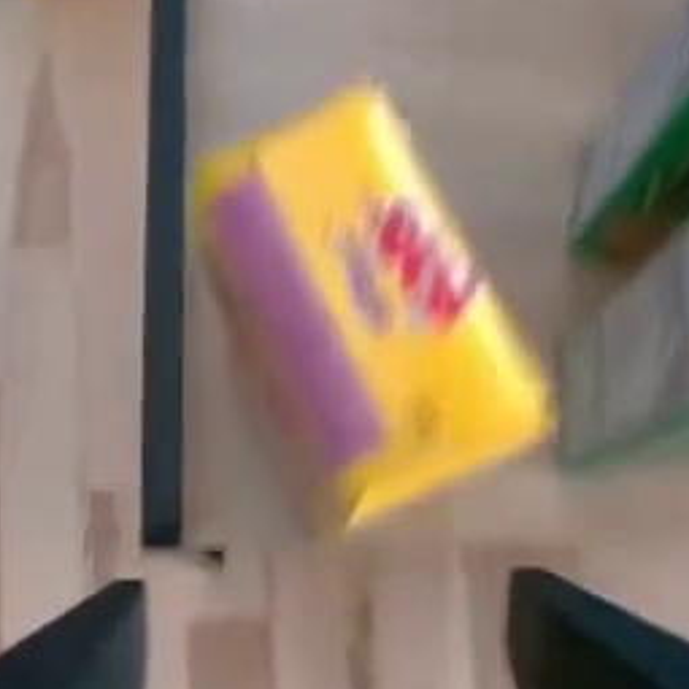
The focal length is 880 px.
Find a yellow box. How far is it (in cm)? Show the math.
Pixel: (395, 374)
Opposite edges: (283, 128), (446, 484)
Size in pixels = sqrt((446 - 283)^2 + (484 - 128)^2) = 392 px
True size ≈ 7.1 cm
Distance from the camera = focal length * true size / size in pixels = 880 * 7.1 / 392 = 15.9 cm
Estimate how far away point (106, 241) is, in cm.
44.6
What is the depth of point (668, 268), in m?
0.192
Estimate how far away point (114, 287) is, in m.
0.442
